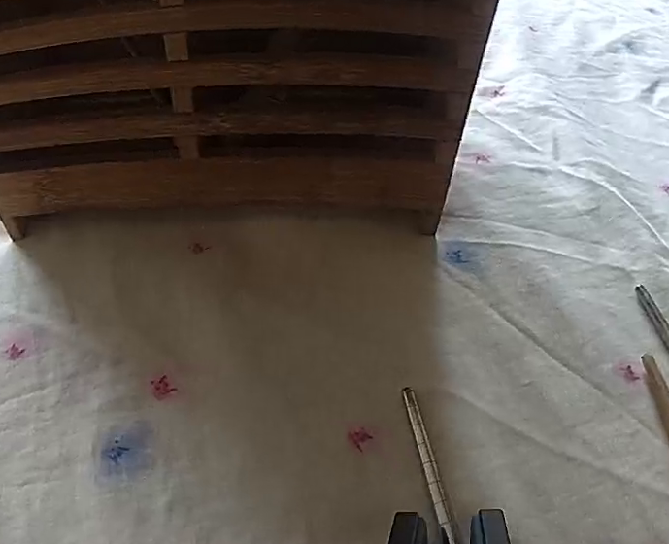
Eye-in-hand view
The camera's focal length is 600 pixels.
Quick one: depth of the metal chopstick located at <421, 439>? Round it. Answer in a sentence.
In this image, the depth of the metal chopstick located at <421, 439> is roughly 14 centimetres.
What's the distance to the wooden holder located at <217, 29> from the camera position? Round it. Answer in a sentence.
Seen from the camera, the wooden holder located at <217, 29> lies at a depth of 13 centimetres.
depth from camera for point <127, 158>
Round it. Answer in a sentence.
Measured from the camera, point <127, 158> is 16 centimetres away.
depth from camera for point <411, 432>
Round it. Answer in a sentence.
From the viewpoint of this photo, point <411, 432> is 14 centimetres away.
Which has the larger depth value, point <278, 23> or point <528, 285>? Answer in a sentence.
Of the pair point <278, 23> and point <528, 285>, the one farther out is point <528, 285>.
